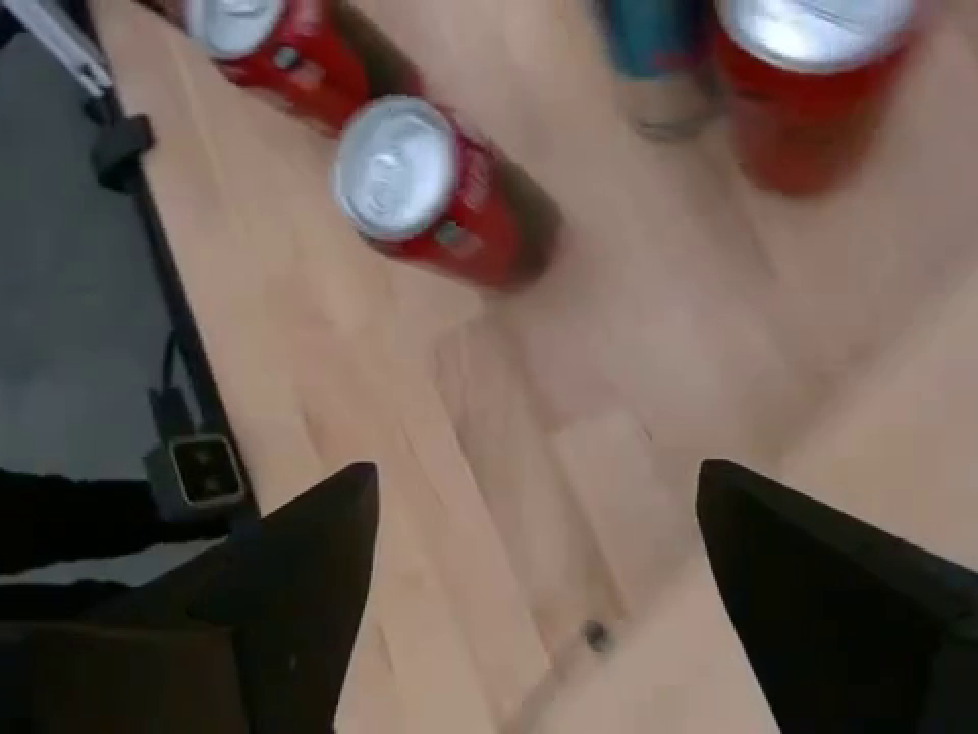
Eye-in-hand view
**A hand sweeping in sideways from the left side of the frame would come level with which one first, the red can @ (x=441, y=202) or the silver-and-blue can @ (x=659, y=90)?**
the red can

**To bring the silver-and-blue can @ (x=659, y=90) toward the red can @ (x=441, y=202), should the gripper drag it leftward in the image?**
yes

